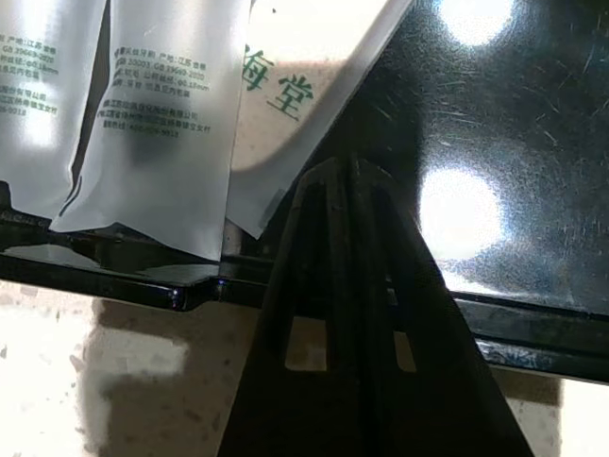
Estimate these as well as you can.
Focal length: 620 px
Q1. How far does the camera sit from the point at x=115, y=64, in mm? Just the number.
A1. 132

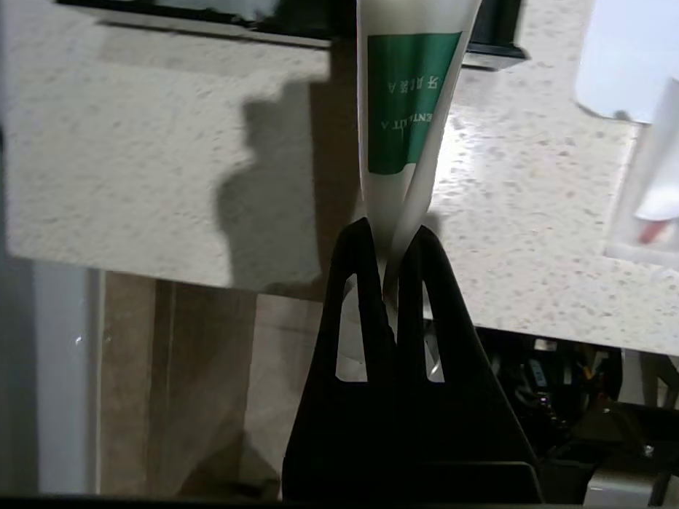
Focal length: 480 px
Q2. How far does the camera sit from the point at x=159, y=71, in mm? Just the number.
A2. 263

